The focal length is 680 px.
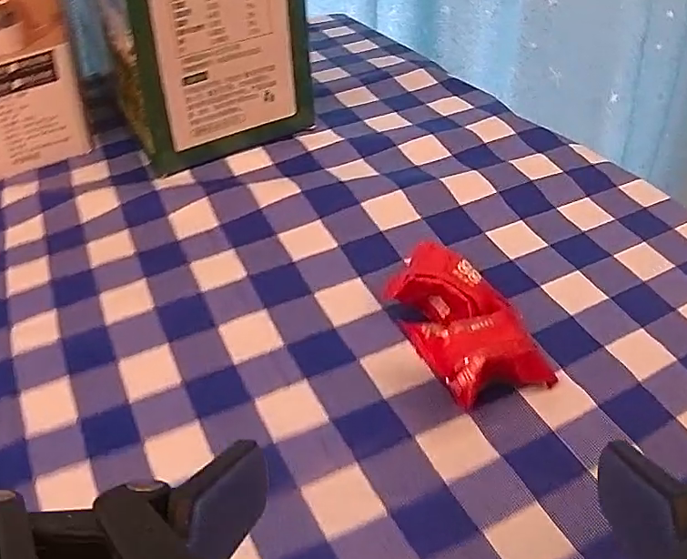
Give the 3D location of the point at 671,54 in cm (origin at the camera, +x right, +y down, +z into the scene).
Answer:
(47.6, -33.9, 88.5)

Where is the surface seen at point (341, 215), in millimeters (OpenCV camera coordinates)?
(-1, -39, 418)

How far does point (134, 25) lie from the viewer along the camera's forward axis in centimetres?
40.1

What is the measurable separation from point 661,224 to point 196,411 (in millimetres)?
306

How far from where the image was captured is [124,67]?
453mm

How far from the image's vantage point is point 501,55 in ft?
2.795

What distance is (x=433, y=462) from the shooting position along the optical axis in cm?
28.4

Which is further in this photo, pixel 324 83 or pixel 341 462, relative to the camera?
pixel 324 83

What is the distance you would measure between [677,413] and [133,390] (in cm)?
26.5

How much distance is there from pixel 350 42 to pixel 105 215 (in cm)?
34.0

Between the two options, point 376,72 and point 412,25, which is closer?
point 376,72

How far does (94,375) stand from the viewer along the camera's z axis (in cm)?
33.2

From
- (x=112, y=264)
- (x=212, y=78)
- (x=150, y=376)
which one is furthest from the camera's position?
(x=212, y=78)

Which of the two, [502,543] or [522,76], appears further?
[522,76]

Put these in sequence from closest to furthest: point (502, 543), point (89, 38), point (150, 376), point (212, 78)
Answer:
point (502, 543)
point (150, 376)
point (212, 78)
point (89, 38)

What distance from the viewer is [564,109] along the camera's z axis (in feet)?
2.941

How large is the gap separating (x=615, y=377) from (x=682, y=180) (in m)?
0.955

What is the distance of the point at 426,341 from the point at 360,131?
0.832 ft

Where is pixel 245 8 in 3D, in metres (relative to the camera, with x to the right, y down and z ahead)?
(-0.070, -0.181, 0.430)

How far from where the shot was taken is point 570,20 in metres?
0.812

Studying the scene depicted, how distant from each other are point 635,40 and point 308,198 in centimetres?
63.6

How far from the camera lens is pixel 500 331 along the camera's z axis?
0.299m

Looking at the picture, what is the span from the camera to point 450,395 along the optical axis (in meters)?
0.313
